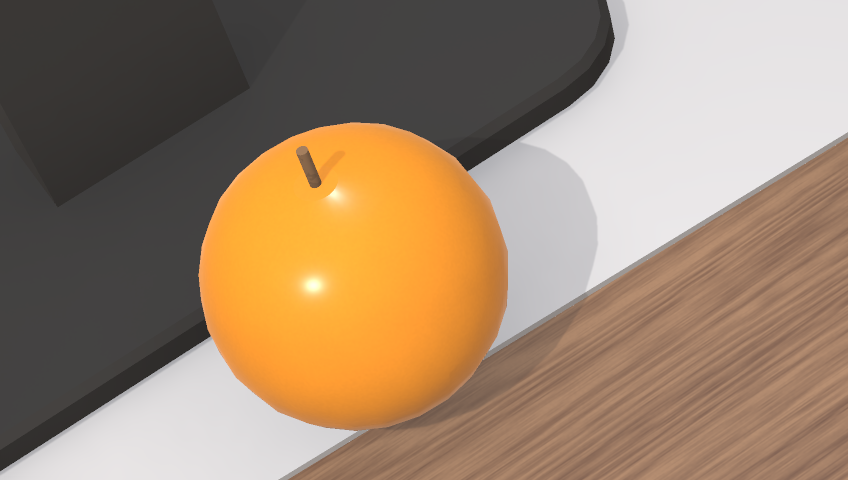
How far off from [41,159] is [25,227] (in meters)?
0.02

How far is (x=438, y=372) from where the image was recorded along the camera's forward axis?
0.47m

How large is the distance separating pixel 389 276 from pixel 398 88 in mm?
103

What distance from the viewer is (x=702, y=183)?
20.74 inches

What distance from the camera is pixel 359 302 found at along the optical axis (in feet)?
1.51

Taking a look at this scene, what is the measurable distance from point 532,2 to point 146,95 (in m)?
0.10

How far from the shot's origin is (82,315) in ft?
1.75

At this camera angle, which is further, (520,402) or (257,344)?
(520,402)

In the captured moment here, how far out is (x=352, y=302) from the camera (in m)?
0.46

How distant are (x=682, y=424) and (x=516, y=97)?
0.10 metres

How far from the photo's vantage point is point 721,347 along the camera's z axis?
19.62 inches

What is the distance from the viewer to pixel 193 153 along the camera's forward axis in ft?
1.83

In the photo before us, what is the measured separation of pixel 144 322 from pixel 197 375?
1.7 centimetres

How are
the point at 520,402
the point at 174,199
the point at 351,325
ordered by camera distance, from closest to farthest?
the point at 351,325
the point at 520,402
the point at 174,199

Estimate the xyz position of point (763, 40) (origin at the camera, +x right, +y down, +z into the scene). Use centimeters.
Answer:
(8.0, -4.7, 55.1)

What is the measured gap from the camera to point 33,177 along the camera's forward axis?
1.857 ft

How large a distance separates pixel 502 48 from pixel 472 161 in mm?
31

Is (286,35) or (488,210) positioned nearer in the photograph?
(488,210)

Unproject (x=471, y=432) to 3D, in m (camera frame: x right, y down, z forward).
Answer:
(0.010, 0.041, 0.500)

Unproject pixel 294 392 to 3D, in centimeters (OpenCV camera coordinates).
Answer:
(-2.6, 3.1, 47.4)

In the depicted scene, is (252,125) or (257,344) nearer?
(257,344)

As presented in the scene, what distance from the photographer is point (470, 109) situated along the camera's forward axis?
54.5 centimetres

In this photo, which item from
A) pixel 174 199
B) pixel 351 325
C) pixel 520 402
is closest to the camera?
pixel 351 325
